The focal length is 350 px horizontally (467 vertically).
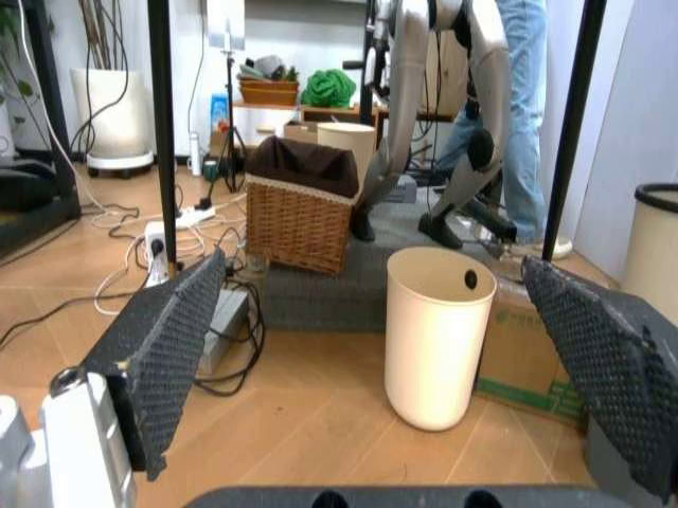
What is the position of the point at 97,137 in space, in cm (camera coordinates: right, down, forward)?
(-150.3, -55.4, 213.4)

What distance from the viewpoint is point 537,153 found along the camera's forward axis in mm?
1524

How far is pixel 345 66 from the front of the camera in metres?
1.868

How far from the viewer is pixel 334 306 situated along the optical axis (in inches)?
39.76

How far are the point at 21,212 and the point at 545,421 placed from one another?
7.322 ft

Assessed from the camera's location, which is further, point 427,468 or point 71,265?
point 71,265

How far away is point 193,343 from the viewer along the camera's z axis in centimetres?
9.9

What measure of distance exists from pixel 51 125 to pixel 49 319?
0.876 m

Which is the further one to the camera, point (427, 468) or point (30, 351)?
point (30, 351)

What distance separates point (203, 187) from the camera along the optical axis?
2.205 m

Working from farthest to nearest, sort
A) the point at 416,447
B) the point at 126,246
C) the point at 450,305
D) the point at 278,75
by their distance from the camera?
the point at 278,75
the point at 126,246
the point at 416,447
the point at 450,305

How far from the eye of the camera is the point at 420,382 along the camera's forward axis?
2.298 ft

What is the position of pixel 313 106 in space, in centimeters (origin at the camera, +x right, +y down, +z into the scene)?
(-16.1, -76.1, 234.2)

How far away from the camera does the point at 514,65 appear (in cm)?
154.2

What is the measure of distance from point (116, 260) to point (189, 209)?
451 mm

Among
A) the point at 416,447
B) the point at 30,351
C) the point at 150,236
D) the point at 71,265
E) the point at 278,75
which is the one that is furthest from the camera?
the point at 278,75

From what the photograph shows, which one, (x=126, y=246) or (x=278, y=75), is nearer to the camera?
(x=126, y=246)

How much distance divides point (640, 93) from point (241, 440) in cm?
164.5

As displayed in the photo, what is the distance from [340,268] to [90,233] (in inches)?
47.59

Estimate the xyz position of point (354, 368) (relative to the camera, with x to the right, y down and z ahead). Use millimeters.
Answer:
(47, 227, 905)

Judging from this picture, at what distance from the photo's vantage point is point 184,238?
1.521 meters

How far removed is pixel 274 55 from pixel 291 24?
0.335 meters

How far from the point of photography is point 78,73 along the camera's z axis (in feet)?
6.644
